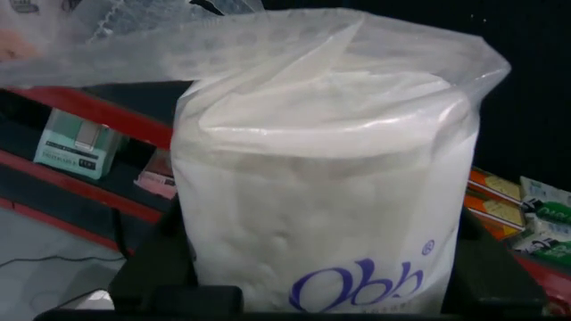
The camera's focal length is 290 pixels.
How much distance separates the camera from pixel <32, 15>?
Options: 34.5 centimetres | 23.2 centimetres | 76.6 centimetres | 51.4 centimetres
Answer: 34.5 centimetres
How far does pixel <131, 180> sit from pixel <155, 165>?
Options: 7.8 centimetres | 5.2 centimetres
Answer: 7.8 centimetres
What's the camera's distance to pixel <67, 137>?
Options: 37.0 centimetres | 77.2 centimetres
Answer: 77.2 centimetres
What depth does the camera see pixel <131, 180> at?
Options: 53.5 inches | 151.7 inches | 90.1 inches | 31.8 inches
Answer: 31.8 inches
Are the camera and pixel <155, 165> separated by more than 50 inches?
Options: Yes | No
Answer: No
